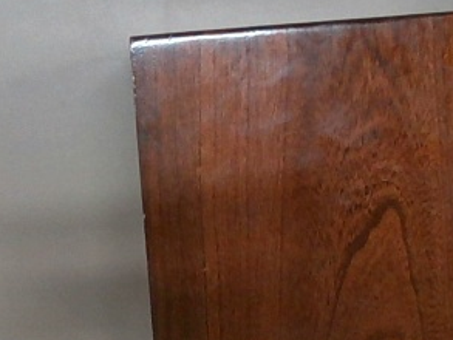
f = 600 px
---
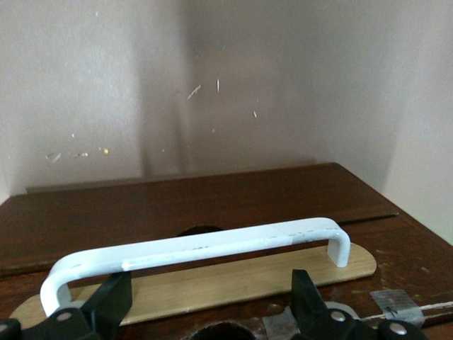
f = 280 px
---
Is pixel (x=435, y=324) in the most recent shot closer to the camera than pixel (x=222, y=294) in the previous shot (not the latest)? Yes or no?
yes

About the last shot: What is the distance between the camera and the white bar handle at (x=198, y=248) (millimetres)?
142 millimeters

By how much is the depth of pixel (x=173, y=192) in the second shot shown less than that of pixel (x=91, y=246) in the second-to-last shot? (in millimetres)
335 millimeters

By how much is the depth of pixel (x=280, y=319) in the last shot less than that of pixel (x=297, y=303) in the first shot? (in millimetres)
265 millimeters

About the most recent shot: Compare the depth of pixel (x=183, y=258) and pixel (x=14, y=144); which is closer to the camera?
pixel (x=183, y=258)

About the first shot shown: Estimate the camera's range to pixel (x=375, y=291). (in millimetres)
411 millimeters

